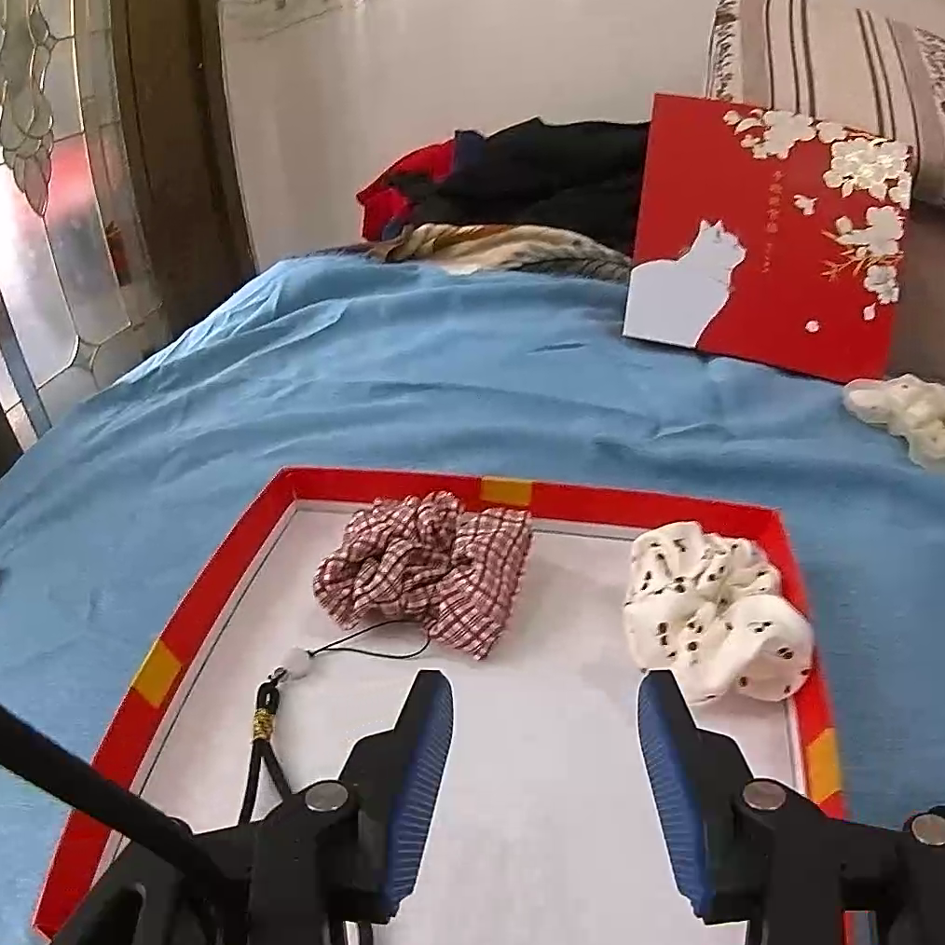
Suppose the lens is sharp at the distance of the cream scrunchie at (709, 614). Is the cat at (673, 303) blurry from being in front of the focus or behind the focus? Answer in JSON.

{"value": "behind the focus"}

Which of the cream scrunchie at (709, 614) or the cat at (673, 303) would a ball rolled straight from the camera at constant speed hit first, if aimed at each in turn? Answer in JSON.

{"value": "the cream scrunchie"}

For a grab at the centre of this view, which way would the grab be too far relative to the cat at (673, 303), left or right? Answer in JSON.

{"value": "left"}

